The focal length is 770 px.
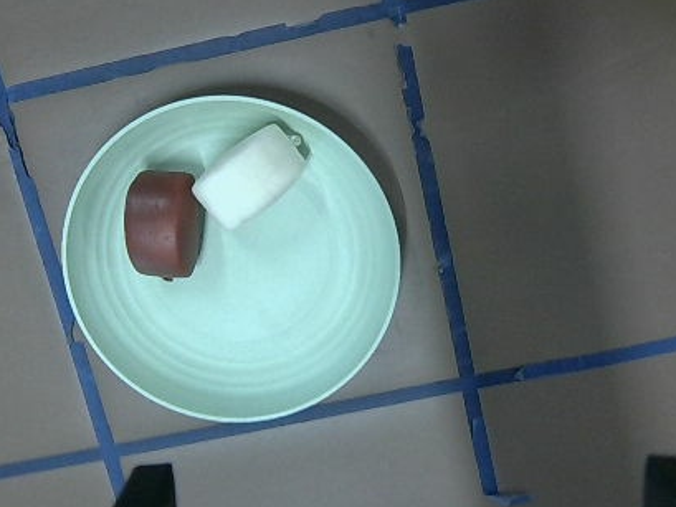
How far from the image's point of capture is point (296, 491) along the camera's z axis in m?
0.53

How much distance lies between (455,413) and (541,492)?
0.270 feet

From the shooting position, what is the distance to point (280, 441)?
51.7cm

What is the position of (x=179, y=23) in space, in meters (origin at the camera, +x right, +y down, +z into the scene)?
(-0.093, -0.134, 0.442)

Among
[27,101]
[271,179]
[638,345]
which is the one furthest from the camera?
[638,345]

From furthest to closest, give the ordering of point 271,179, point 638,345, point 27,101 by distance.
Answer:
point 638,345
point 27,101
point 271,179

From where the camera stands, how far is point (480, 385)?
501 millimetres

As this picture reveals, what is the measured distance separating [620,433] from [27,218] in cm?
40.4

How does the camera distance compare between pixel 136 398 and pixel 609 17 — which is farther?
pixel 136 398

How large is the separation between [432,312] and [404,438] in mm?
89

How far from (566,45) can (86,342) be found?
35.1 cm

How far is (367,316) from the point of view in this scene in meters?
0.47

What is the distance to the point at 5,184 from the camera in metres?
0.47

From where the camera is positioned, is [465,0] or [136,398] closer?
[465,0]

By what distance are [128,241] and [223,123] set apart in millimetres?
88

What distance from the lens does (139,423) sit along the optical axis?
0.52 metres

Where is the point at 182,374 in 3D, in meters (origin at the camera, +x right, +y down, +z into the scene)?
(-0.098, 0.076, 0.492)

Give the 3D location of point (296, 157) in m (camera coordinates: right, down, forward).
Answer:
(-0.024, -0.055, 0.435)

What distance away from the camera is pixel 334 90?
0.45 metres

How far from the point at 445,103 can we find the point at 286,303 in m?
0.16

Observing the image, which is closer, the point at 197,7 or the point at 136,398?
the point at 197,7

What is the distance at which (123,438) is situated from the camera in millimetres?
519

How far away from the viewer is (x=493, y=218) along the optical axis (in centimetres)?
47.1
